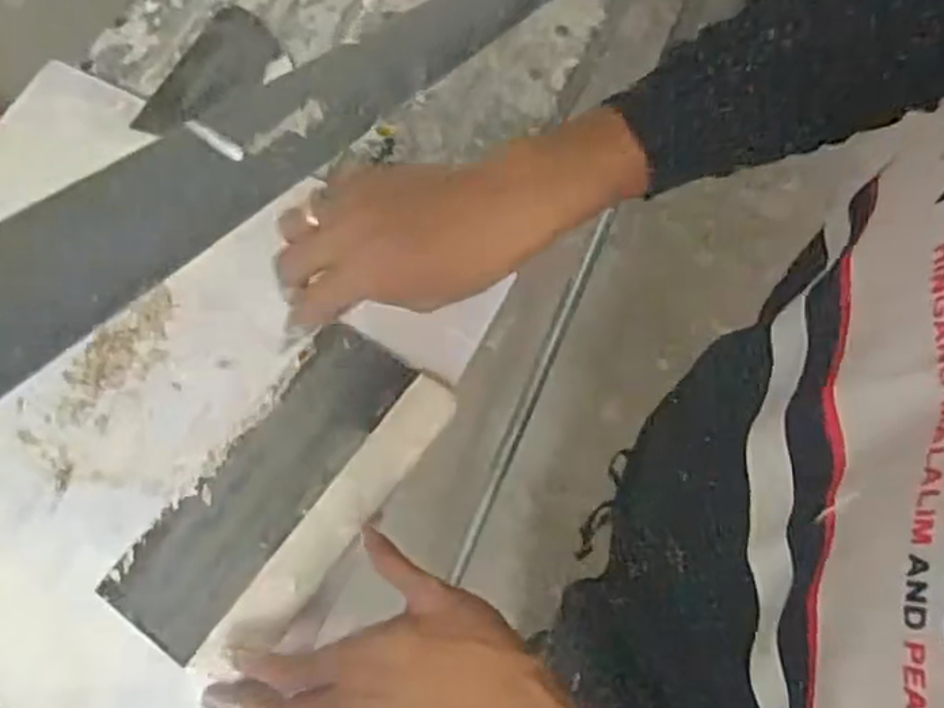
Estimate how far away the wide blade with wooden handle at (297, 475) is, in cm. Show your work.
Opposite edges: (410, 367), (160, 648)
Actual size ≈ 25.4 cm
Size in the image = √((410 - 160)² + (648 - 367)²) = 376 px
Focal length ≈ 840 px
Distance = focal length × actual size / size in the image = 840 × 25.4 / 376 = 56.7 cm
